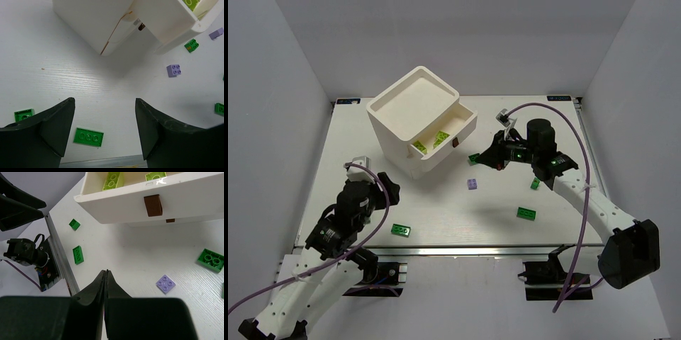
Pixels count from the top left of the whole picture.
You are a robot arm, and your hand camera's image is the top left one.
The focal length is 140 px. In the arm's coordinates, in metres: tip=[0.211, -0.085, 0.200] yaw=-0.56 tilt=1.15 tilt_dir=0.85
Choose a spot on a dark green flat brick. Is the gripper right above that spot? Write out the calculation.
Dark green flat brick: at (89, 136)
Going straight down, the gripper lands at: (81, 110)
Gap right in the image ≈ 0.020 m
Gap up in the image ≈ -0.060 m
Image right, in the arm's axes = (cos(yaw), sin(yaw)) = (cos(-0.56), sin(-0.56)) = (0.847, -0.531)
Image up, in the arm's axes = (-sin(yaw), cos(yaw)) = (0.531, 0.847)
Move = gap right · image right + gap up · image up = 0.020 · (0.847, -0.531) + (-0.060) · (0.531, 0.847) = (-0.015, -0.061) m
Goal = tip + move = (0.211, -0.085) + (-0.015, -0.061) = (0.196, -0.146) m
Distance to move = √((-0.015)² + (-0.061)²) = 0.063 m
Lined up (within 0.02 m)? 0.063 ≥ 0.02, so no
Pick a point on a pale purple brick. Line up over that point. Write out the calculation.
Pale purple brick: at (174, 70)
Going straight down, the gripper lands at: (81, 110)
Gap right in the image ≈ 0.261 m
Gap up in the image ≈ 0.121 m
Image right, in the arm's axes = (cos(yaw), sin(yaw)) = (cos(-0.56), sin(-0.56)) = (0.847, -0.531)
Image up, in the arm's axes = (-sin(yaw), cos(yaw)) = (0.531, 0.847)
Move = gap right · image right + gap up · image up = 0.261 · (0.847, -0.531) + 0.121 · (0.531, 0.847) = (0.285, -0.036) m
Goal = tip + move = (0.211, -0.085) + (0.285, -0.036) = (0.496, -0.121) m
Distance to move = √(0.285² + (-0.036)²) = 0.287 m
Lined up to begin with (within 0.02 m)? 0.287 ≥ 0.02, so no
